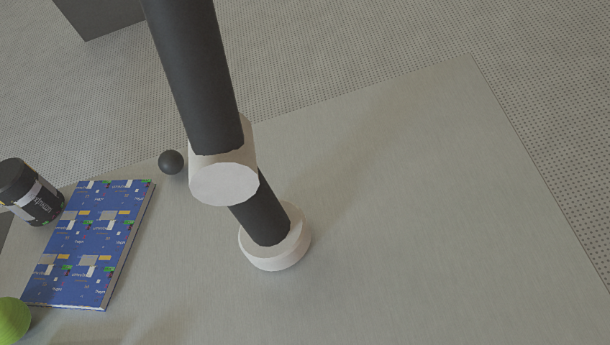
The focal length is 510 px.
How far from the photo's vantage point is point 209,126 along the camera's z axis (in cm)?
50.5

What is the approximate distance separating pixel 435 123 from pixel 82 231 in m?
0.587

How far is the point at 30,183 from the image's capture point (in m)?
0.838

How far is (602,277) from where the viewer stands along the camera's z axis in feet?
3.791

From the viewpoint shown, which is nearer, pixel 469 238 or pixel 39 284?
pixel 469 238

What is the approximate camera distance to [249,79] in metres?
1.931

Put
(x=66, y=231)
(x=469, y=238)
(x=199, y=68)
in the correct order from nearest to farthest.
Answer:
(x=199, y=68), (x=469, y=238), (x=66, y=231)

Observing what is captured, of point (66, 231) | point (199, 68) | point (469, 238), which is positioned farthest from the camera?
point (66, 231)

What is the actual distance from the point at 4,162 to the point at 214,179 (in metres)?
0.500

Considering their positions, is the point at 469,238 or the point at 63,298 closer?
the point at 469,238

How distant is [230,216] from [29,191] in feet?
1.122

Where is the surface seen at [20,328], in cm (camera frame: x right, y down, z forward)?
(-40.8, 22.4, 73.6)

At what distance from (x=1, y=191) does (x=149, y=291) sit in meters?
0.298

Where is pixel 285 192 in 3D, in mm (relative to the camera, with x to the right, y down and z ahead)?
(-30, 31, 781)

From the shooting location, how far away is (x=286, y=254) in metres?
0.677

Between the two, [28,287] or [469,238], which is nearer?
[469,238]

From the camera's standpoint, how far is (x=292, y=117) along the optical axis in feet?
2.862

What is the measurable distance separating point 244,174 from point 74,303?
39.0 centimetres

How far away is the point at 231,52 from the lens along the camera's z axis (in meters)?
2.066

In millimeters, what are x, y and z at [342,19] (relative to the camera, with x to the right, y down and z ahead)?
(143, -593, 1985)

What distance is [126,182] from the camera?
872 mm

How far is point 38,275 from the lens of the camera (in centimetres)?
80.6

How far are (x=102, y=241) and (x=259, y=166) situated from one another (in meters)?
0.273
